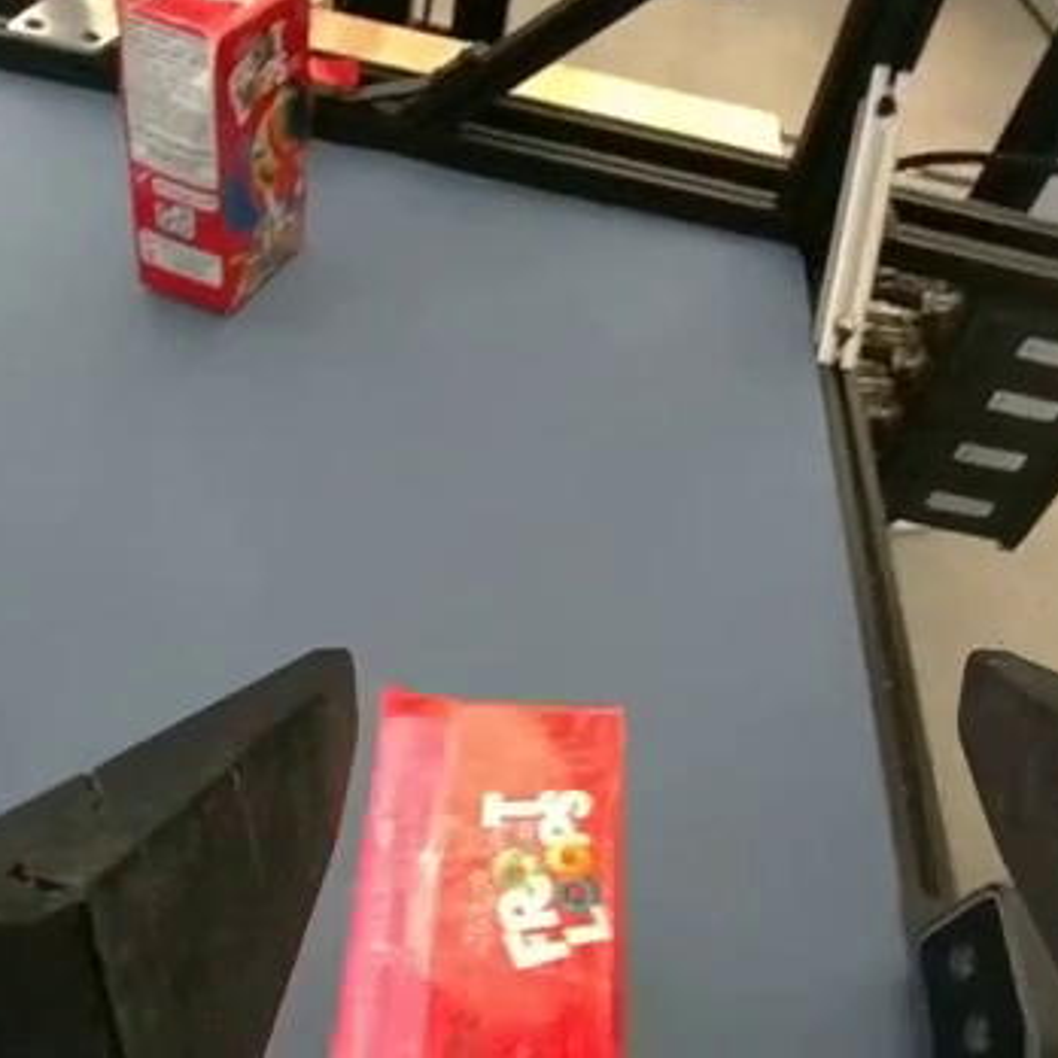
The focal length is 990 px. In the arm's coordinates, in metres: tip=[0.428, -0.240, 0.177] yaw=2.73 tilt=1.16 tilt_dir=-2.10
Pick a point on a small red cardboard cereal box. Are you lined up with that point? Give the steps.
Small red cardboard cereal box: pixel (487, 950)
Where the gripper would land, going straight down: (551, 906)
Offset right in the image ≈ -0.008 m
Offset up in the image ≈ -0.007 m
Image right, in the arm's axes = (cos(yaw), sin(yaw)) = (cos(2.73), sin(2.73)) = (-0.916, 0.400)
Image up, in the arm's axes = (-sin(yaw), cos(yaw)) = (-0.400, -0.916)
Move = offset right × image right + offset up × image up = -0.008 × (-0.916, 0.400) + (-0.007) × (-0.400, -0.916) = (0.010, 0.003) m
New position = tip + move = (0.428, -0.240) + (0.010, 0.003) = (0.438, -0.237) m
Length of the move = √(0.010² + 0.003²) = 0.010 m
Lined up (within 0.02 m)? 0.010 < 0.02, so yes
